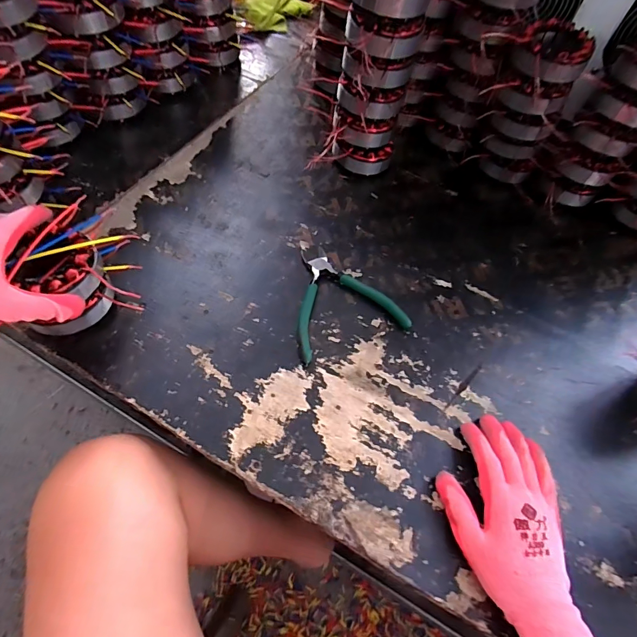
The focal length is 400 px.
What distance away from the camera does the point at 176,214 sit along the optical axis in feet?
1.670

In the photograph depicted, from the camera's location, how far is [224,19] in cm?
61.5

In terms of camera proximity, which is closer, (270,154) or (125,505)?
(125,505)

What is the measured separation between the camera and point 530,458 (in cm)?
38.1

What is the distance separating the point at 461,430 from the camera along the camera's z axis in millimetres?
404

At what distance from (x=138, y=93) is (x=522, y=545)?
705 mm

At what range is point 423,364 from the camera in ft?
1.459

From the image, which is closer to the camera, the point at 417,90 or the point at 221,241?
the point at 221,241

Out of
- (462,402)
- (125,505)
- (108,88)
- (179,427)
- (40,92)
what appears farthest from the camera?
(108,88)

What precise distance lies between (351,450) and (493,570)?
0.147 metres

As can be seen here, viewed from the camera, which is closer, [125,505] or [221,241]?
[125,505]

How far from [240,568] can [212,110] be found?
0.842 metres

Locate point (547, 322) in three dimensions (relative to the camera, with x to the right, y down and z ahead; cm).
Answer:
(28.5, 0.4, 49.7)

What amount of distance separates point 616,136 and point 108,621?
29.73 inches

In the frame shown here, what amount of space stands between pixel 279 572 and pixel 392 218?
0.712 m

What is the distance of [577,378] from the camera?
0.461 metres

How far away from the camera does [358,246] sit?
52.0cm

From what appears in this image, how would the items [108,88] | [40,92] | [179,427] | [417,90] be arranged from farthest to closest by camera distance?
[417,90], [108,88], [40,92], [179,427]

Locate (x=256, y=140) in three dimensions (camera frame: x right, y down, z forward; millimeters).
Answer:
(-92, -265, 597)

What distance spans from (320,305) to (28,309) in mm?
278

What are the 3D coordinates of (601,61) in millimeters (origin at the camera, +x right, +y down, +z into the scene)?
(382, -347, 541)

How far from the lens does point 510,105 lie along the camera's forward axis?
1.663 ft

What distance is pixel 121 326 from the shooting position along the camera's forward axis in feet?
1.393
